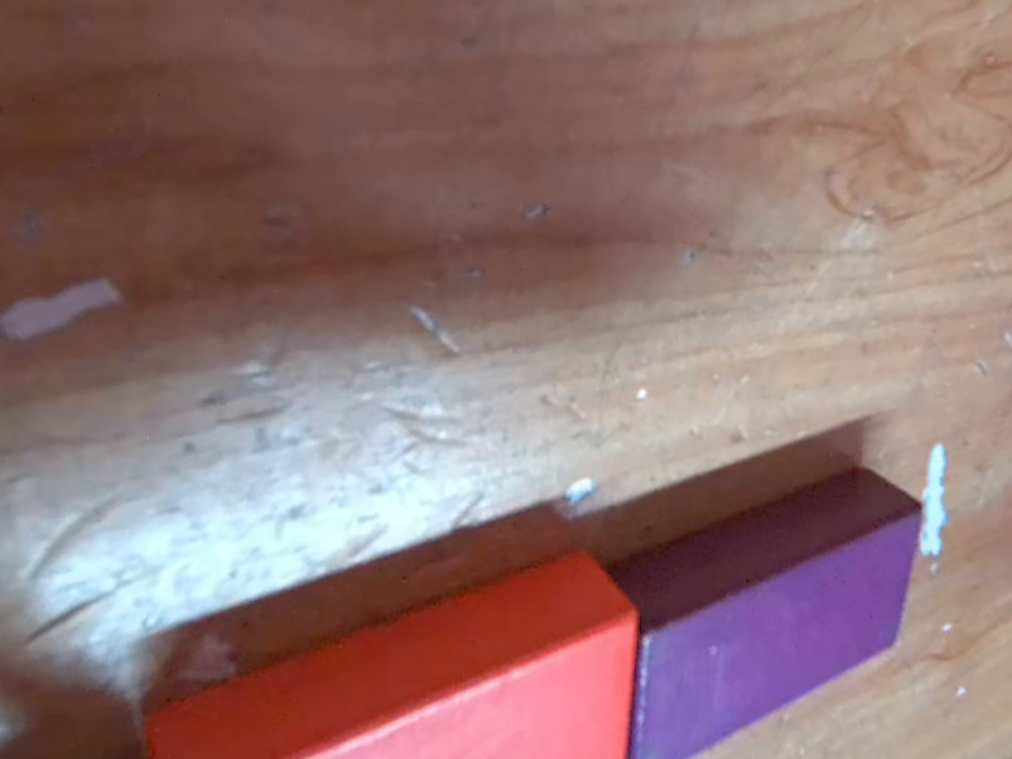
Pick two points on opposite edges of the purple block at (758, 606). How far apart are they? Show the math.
True size ≈ 3.1 cm
Edge pixels: (724, 522), (796, 699)
Size in pixels = √((796 − 724)² + (699 − 522)²) = 191 px
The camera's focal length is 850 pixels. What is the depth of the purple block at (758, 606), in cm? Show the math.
Depth = focal length × true size ÷ size in pixels = 850 × 3.1 ÷ 191 = 13.8 cm
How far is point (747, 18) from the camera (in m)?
0.108
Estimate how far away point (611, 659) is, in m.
0.113
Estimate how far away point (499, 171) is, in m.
0.097
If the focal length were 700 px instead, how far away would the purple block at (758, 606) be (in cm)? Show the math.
Depth = focal length × true size ÷ size in pixels = 700 × 3.1 ÷ 191 = 11.4 cm
